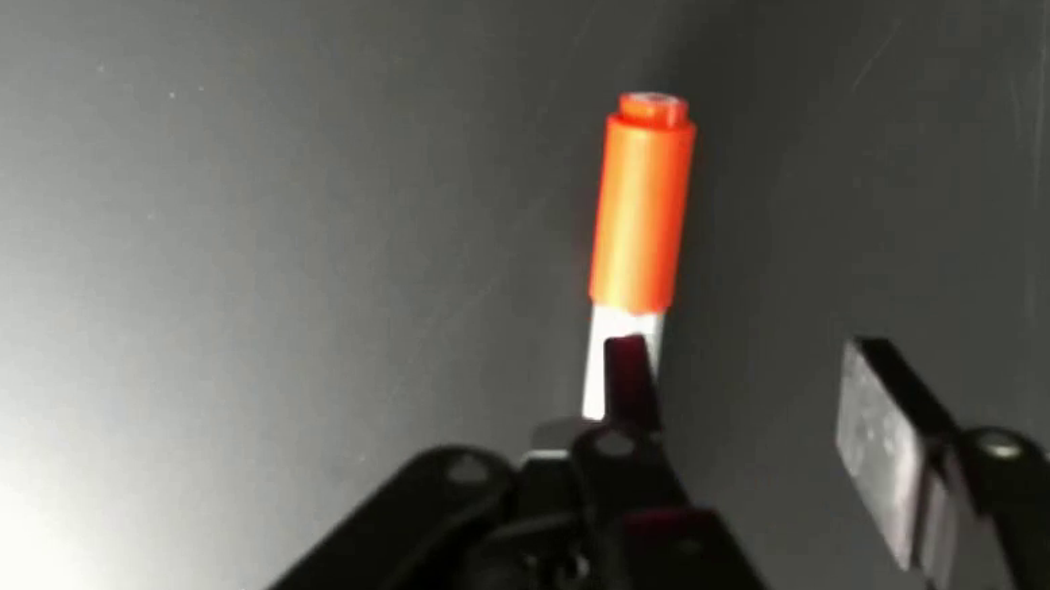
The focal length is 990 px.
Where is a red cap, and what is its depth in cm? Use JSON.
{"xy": [643, 205], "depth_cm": 22.3}
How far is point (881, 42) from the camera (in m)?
0.24
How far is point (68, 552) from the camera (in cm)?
25.8
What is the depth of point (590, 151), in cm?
23.8
